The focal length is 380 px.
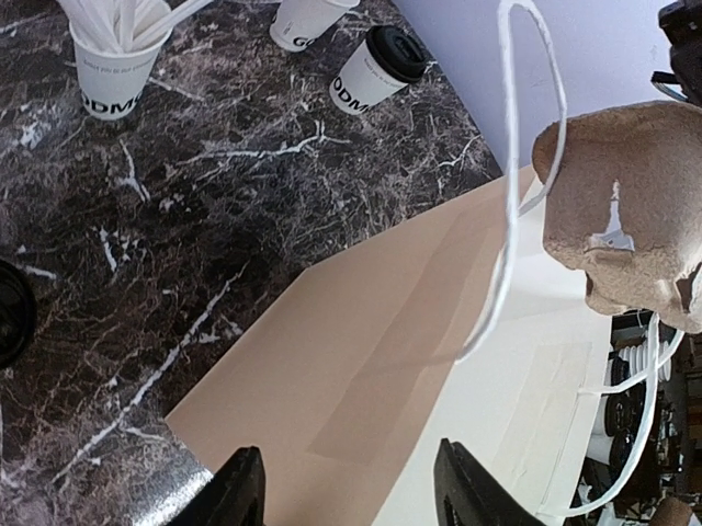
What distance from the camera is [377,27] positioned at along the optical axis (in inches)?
15.31

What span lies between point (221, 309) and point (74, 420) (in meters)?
0.170

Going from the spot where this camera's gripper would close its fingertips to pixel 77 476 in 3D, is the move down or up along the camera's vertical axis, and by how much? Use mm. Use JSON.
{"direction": "down", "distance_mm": 121}

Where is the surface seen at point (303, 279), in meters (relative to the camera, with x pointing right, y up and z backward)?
(-0.038, -0.015, -0.368)

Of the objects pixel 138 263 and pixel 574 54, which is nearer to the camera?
pixel 138 263

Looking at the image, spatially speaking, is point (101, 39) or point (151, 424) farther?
point (151, 424)

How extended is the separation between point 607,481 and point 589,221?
935 mm

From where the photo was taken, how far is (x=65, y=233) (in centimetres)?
26.5

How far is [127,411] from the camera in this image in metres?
0.265

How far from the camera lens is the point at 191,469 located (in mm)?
282

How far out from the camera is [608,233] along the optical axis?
10.5 centimetres

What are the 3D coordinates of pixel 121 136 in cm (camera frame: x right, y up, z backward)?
(-21.5, 12.5, -30.9)

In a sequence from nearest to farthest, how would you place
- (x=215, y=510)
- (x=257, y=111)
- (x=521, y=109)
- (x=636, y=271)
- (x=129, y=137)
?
(x=215, y=510) → (x=636, y=271) → (x=129, y=137) → (x=257, y=111) → (x=521, y=109)

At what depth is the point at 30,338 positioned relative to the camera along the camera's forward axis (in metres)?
0.220

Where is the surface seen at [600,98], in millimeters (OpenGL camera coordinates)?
(492, 317, -550)

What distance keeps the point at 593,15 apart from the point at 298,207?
64.9 cm

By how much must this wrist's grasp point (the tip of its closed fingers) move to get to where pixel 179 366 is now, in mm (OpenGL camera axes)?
(-145, -35, -209)

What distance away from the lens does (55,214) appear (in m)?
0.262

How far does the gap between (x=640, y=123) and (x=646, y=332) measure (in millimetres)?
841

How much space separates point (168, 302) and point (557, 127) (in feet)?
1.030

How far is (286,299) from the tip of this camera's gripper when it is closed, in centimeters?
26.1

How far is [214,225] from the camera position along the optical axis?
35.0cm

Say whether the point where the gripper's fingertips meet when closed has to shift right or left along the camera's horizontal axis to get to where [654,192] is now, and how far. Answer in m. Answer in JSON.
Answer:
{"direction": "right", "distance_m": 0.096}

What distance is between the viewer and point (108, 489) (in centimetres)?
23.6

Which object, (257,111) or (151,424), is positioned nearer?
(151,424)

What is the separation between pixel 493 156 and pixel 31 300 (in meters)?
0.765

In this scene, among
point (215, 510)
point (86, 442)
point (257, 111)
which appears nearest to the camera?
point (215, 510)
